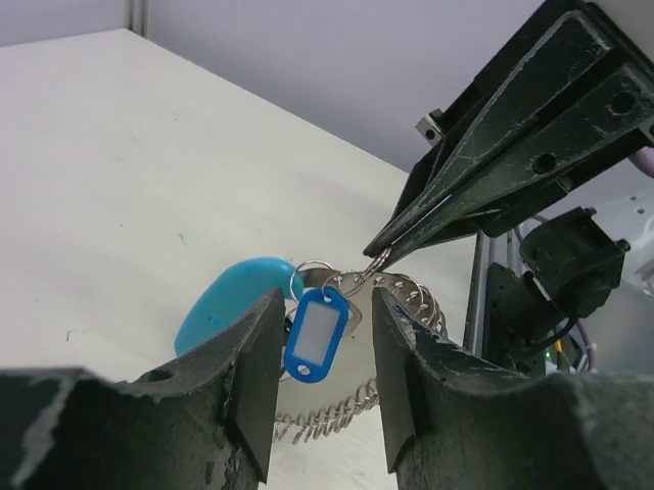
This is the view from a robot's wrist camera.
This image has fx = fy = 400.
1. What depth does the camera see the spot at <310, 297> at (cm)? Just the number.
16.8
2. Estimate, in the real 3D scene, the distance from the spot at <310, 297> to the spot at <170, 425>. Give it in cm. Just the number.
12.1
3. Could you estimate how much farther the spot at <502, 322> is from the camera than the spot at <498, 113> (cm)? Just the number.
28.8
